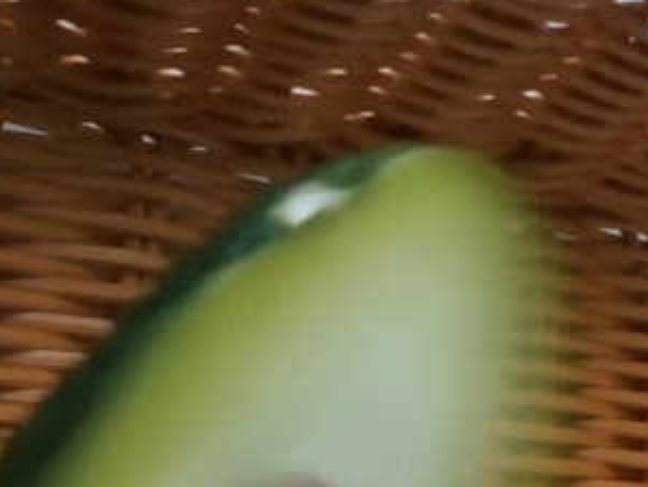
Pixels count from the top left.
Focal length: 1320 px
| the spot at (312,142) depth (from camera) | 217 millimetres |
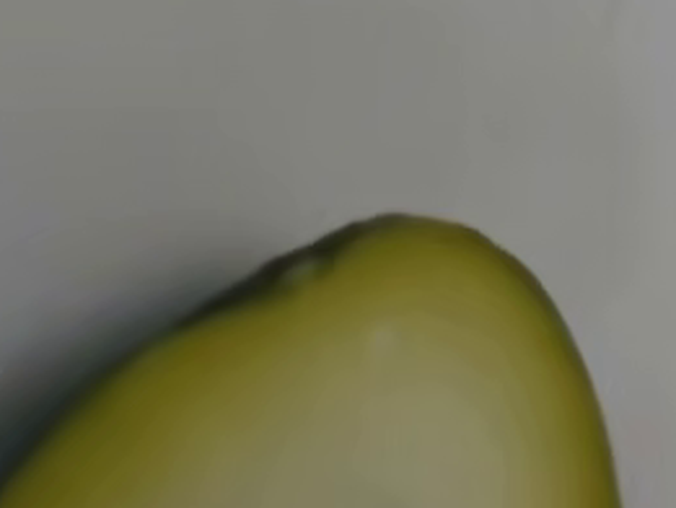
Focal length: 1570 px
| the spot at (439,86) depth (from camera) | 144 millimetres |
